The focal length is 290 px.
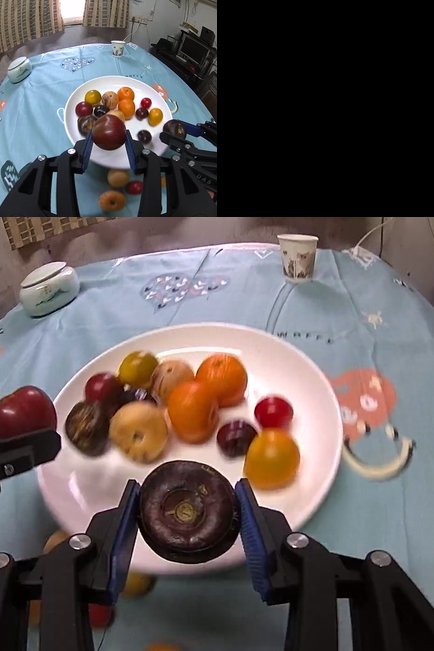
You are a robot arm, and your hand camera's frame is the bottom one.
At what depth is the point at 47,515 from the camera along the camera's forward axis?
0.673ft

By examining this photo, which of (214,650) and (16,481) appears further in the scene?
(16,481)

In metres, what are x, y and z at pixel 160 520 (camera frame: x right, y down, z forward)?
(-0.020, 0.031, 0.098)

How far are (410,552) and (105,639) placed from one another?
0.219 m

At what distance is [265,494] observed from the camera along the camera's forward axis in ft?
0.664

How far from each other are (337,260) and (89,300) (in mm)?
519

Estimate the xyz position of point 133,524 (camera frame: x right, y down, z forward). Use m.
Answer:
(-0.029, 0.033, 0.096)

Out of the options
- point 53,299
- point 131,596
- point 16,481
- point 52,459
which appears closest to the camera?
point 52,459

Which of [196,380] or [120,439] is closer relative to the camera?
[120,439]

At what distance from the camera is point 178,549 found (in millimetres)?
93

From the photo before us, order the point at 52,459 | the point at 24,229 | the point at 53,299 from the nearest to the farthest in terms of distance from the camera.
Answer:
the point at 52,459, the point at 53,299, the point at 24,229

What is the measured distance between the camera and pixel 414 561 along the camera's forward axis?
155 mm

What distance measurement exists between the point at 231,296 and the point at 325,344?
0.603ft

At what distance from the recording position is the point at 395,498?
0.620 feet

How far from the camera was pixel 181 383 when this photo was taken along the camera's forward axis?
0.796 feet

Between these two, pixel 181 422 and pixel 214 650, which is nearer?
pixel 214 650

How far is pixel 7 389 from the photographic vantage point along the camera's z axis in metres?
0.324

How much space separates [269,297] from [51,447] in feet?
1.259

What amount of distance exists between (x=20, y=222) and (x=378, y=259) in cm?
141.4

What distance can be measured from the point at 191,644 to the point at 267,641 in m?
0.047

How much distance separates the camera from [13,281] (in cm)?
109.3

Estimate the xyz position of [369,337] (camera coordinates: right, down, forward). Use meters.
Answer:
(0.196, -0.118, 0.311)

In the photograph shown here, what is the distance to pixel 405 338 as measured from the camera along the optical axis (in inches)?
11.68
